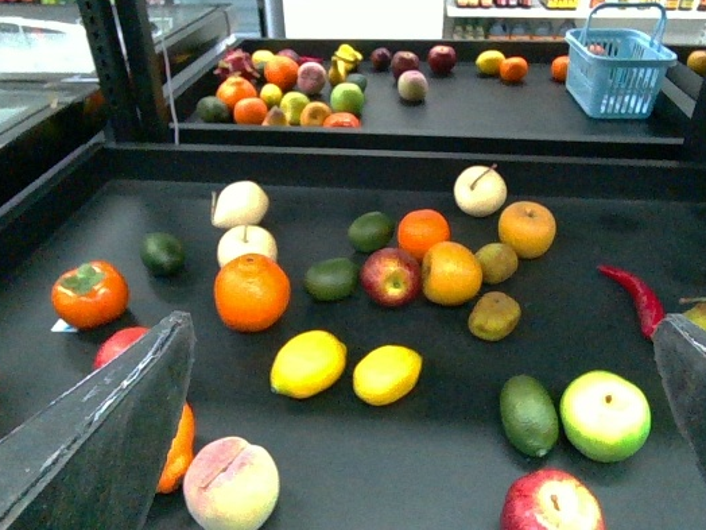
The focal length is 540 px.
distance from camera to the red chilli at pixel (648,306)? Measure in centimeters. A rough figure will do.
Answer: about 73 centimeters
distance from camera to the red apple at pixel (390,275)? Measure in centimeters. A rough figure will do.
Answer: about 73 centimeters
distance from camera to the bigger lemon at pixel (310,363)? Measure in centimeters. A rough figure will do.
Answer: about 60 centimeters
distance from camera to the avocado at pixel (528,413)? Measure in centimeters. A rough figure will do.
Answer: about 55 centimeters
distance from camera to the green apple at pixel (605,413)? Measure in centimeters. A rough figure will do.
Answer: about 53 centimeters
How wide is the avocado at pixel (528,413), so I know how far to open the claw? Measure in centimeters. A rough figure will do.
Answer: about 6 centimeters
